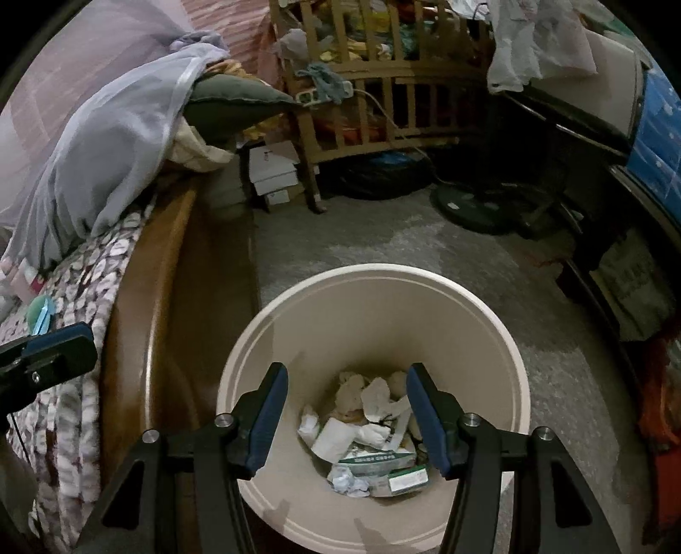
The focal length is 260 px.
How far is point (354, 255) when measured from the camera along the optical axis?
79.4 cm

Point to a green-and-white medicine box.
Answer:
[400, 475]

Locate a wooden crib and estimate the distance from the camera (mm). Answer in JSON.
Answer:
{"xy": [375, 85], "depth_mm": 619}

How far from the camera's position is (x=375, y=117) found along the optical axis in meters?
0.72

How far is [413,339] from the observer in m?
0.32

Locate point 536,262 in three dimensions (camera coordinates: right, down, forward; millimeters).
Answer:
(637, -133, 687)

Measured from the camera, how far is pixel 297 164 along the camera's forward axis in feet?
2.86

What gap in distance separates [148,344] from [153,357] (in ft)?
0.04

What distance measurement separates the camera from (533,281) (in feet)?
2.13

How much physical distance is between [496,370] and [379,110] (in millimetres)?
849

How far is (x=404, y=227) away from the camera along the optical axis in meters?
0.84

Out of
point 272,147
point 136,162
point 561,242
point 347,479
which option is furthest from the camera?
point 272,147

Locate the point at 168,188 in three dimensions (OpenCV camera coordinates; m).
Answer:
(-0.258, -0.169, 0.300)

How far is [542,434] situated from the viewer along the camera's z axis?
0.06 metres

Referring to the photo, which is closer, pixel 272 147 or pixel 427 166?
pixel 427 166

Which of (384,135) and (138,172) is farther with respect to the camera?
(384,135)

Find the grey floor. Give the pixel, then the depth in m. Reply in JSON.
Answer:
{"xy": [383, 243], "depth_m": 0.810}

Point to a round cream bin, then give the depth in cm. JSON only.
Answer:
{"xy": [490, 324], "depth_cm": 20.9}

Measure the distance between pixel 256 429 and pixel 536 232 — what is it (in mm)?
1036

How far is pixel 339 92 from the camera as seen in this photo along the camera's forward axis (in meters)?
0.58

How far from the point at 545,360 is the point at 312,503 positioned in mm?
628
